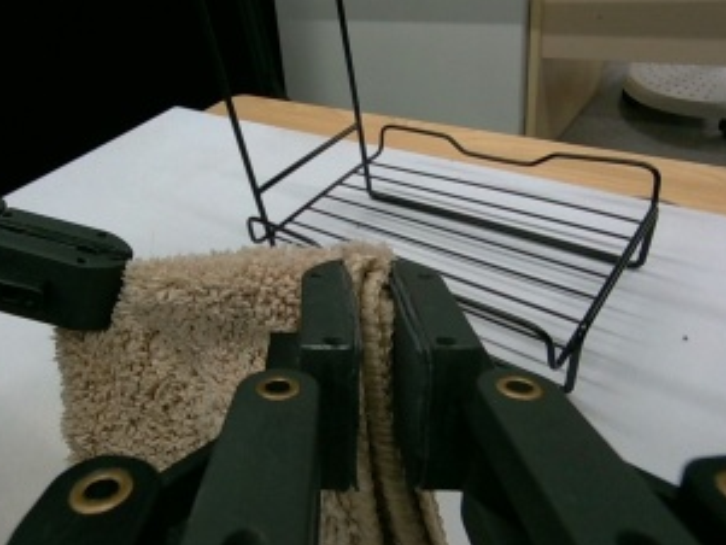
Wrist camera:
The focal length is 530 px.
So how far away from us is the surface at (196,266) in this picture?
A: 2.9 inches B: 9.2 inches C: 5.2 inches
C

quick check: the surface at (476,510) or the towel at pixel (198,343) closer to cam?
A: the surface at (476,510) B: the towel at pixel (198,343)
A

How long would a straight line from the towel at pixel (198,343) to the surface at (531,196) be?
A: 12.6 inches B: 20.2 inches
A

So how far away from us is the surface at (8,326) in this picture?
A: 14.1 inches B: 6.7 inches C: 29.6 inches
A

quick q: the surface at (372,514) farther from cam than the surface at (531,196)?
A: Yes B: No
B

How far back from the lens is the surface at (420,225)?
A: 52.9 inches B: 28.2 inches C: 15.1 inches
C

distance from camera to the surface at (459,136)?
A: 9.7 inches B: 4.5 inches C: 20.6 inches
C

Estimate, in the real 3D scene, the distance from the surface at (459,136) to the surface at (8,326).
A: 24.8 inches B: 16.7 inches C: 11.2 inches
B

